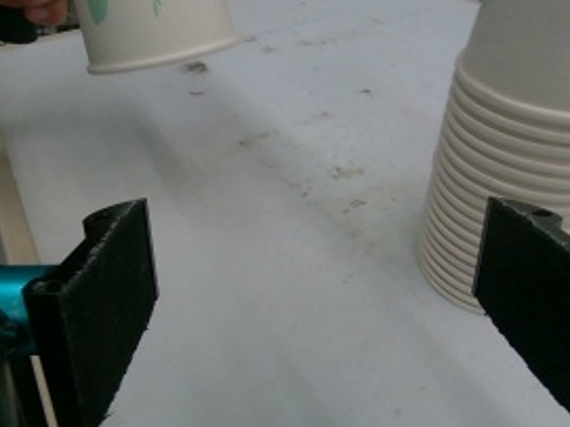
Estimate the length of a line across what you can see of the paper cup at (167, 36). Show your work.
Physical size ≈ 6.5 cm
Edge pixels: (83, 36), (236, 36)
Apparent size = 236 − 83 = 153 px
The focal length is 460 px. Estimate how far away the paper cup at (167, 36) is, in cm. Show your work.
Distance = focal length × physical size ÷ apparent size = 460 × 6.5 ÷ 153 = 19.5 cm
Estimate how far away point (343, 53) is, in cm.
42.1
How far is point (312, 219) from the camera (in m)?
0.249
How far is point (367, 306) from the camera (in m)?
0.204
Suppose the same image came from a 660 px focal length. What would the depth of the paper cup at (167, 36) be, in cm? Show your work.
Distance = focal length × physical size ÷ apparent size = 660 × 6.5 ÷ 153 = 28.0 cm
